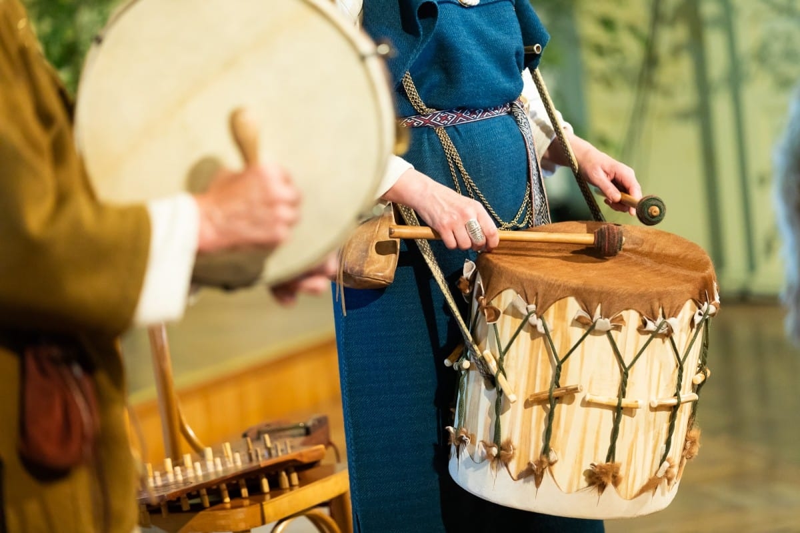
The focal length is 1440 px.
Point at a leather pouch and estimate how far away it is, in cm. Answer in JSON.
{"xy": [55, 409], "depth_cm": 162.4}
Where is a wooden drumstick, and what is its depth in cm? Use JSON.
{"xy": [595, 240], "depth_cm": 215.1}
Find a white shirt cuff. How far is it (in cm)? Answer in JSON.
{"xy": [169, 259], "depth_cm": 160.5}
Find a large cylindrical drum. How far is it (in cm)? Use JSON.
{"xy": [583, 373], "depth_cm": 208.3}
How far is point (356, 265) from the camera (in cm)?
216.9
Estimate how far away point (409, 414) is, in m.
2.340
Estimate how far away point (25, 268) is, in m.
1.560
